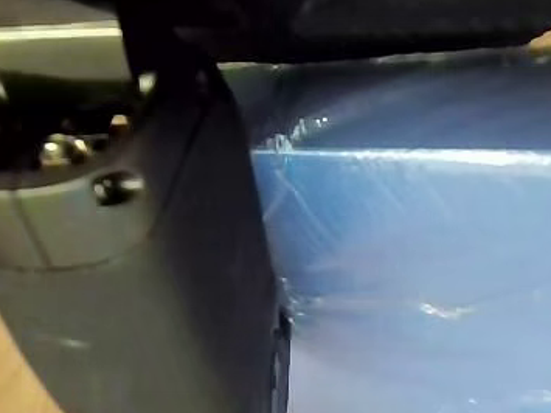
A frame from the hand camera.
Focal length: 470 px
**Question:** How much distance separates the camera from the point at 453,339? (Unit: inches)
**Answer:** 3.3 in

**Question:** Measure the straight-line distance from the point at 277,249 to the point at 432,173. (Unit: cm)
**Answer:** 3.4 cm

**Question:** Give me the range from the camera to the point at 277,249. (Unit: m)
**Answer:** 0.087 m

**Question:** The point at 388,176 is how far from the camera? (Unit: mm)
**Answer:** 66 mm

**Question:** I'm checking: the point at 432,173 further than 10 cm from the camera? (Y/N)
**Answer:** N

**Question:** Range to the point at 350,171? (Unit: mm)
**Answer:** 69 mm

